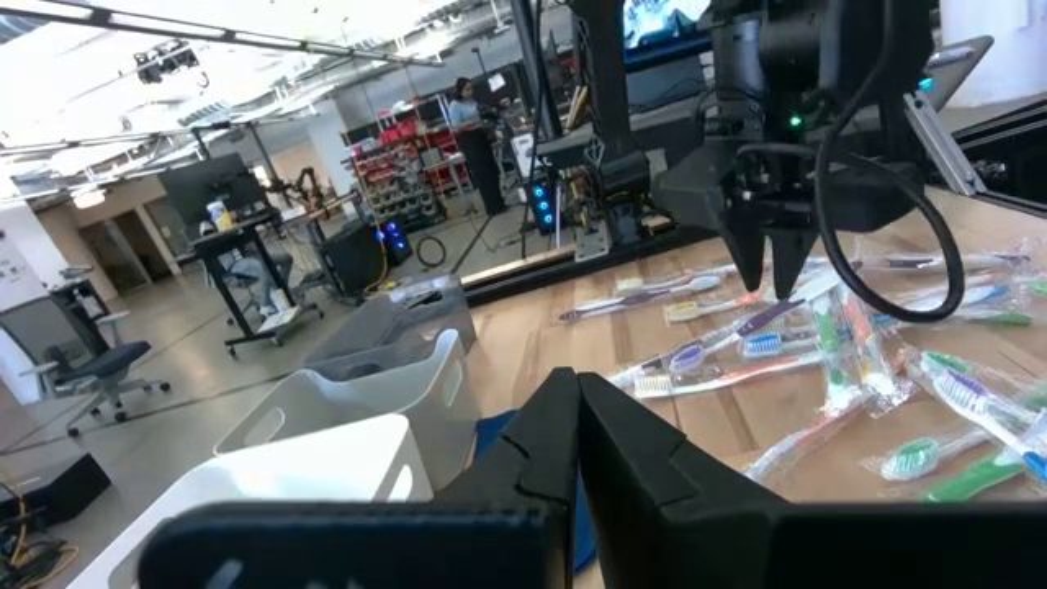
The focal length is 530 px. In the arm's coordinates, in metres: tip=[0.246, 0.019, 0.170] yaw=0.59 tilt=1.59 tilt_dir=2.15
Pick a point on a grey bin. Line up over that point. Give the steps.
Grey bin: pixel (434, 386)
Spot straight below the gripper: below the picture
Gap right in the picture ≈ -0.126 m
Gap up in the picture ≈ 0.271 m
Picture right, in the arm's axes = (cos(yaw), sin(yaw)) = (cos(0.59), sin(0.59)) = (0.831, 0.556)
Picture up, in the arm's axes = (-sin(yaw), cos(yaw)) = (-0.556, 0.831)
Move = gap right · picture right + gap up · picture up = -0.126 · (0.831, 0.556) + 0.271 · (-0.556, 0.831) = (-0.255, 0.155) m
Target = tip + move = (0.246, 0.019) + (-0.255, 0.155) = (-0.009, 0.174) m
Distance to move = √((-0.255)² + 0.155²) = 0.298 m
Lined up already (within 0.02 m)? 0.298 ≥ 0.02, so no
